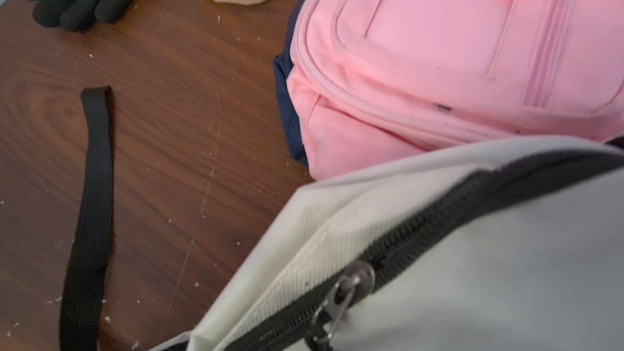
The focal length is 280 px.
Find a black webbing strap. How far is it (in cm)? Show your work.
Position in the image: (88, 227)
Opposite edges: (76, 225), (113, 229)
Size in the image = √((113 − 76)² + (229 − 225)²) = 37 px
Real size ≈ 3.5 cm
Depth = focal length × real size ÷ size in the image = 280 × 3.5 ÷ 37 = 26.5 cm
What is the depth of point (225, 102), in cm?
27.8
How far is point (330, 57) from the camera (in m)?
0.190
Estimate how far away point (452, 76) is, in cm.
17.0
